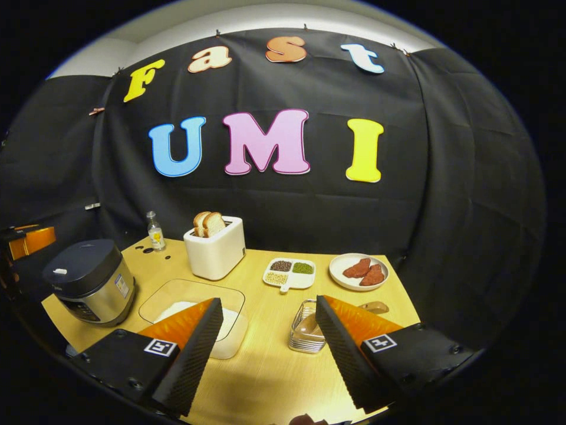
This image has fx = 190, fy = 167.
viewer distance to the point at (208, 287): 38.4 centimetres
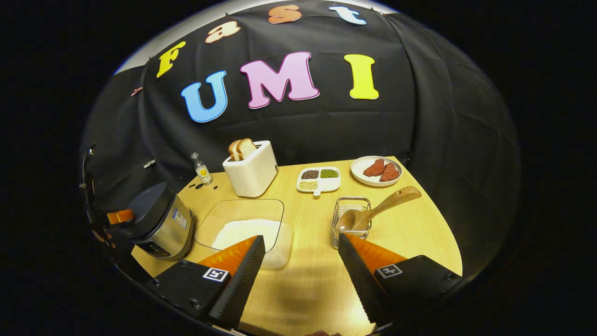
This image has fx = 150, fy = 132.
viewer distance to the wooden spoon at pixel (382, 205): 20.0 centimetres
